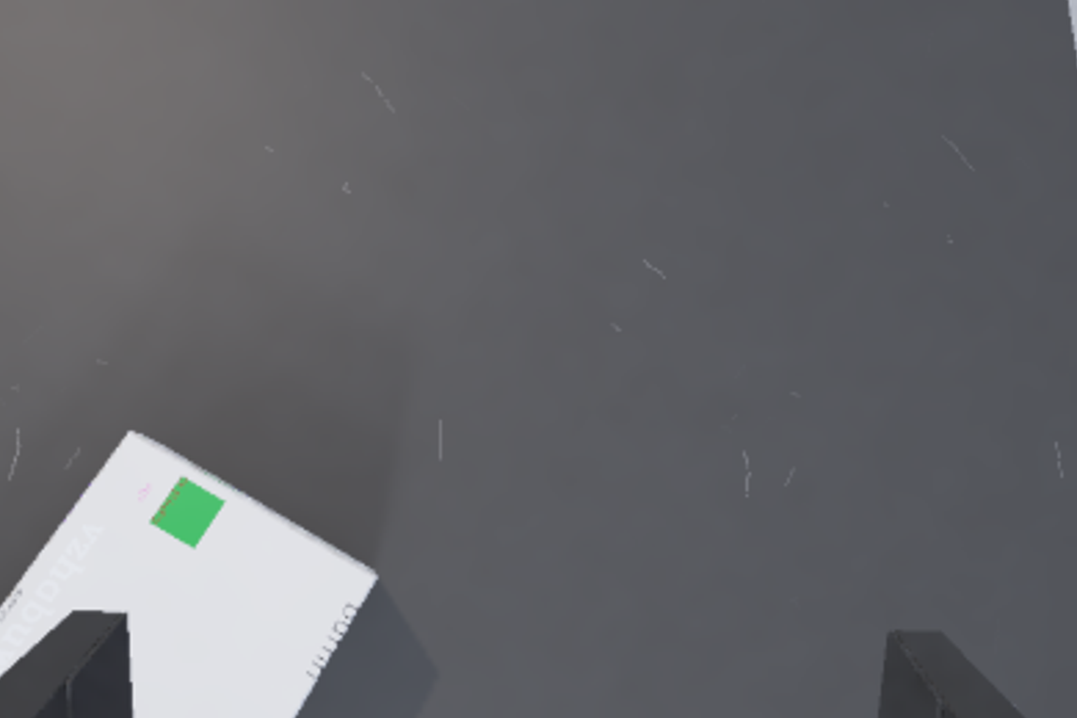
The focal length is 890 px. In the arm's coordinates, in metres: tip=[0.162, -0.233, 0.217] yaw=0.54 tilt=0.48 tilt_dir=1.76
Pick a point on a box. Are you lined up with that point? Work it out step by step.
Box: pixel (194, 628)
Going straight down, the gripper lands at: (415, 592)
Offset right in the image ≈ -0.062 m
Offset up in the image ≈ -0.007 m
Image right, in the arm's axes = (cos(yaw), sin(yaw)) = (cos(0.54), sin(0.54)) = (0.858, 0.514)
Image up, in the arm's axes = (-sin(yaw), cos(yaw)) = (-0.514, 0.858)
Move = offset right · image right + offset up · image up = -0.062 · (0.858, 0.514) + (-0.007) · (-0.514, 0.858) = (-0.050, -0.038) m
New position = tip + move = (0.162, -0.233) + (-0.050, -0.038) = (0.112, -0.271) m
Distance to move = √((-0.050)² + (-0.038)²) = 0.063 m
Lined up (within 0.02 m)? 0.063 ≥ 0.02, so no
